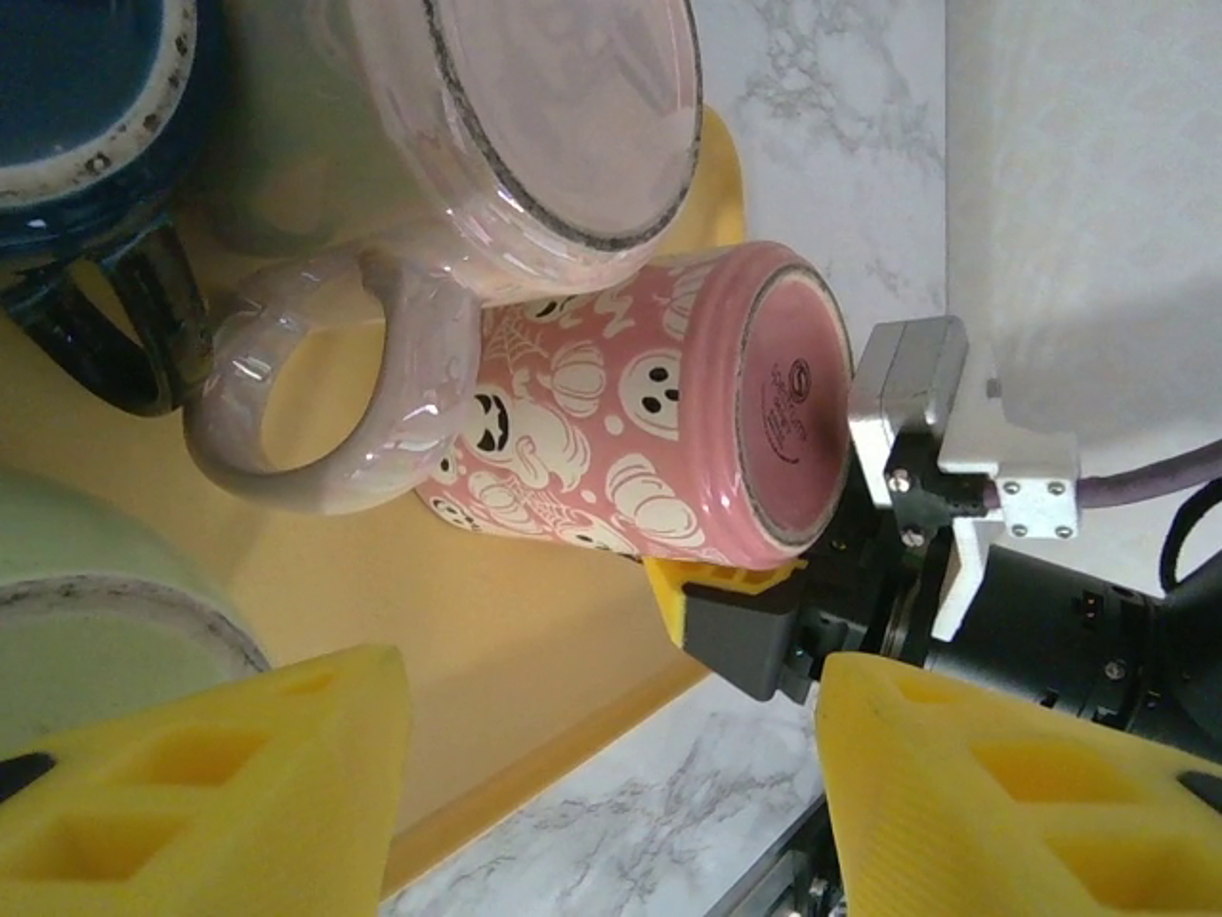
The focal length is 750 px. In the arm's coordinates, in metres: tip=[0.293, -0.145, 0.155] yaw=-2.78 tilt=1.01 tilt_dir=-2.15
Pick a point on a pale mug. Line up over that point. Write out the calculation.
Pale mug: pixel (478, 172)
Going straight down, the gripper lands at: (166, 573)
Error right in the picture ≈ -0.002 m
Error up in the picture ≈ 0.072 m
Picture right, in the arm's axes = (cos(yaw), sin(yaw)) = (cos(-2.78), sin(-2.78)) = (-0.935, -0.354)
Picture up, in the arm's axes = (-sin(yaw), cos(yaw)) = (0.354, -0.935)
Move = error right * picture right + error up * picture up = -0.002 * (-0.935, -0.354) + 0.072 * (0.354, -0.935) = (0.027, -0.067) m
New position = tip + move = (0.293, -0.145) + (0.027, -0.067) = (0.320, -0.212) m
Length of the move = sqrt(0.027^2 + (-0.067)^2) = 0.072 m
Lined up before the move (within 0.02 m)? 0.072 >= 0.02, so no
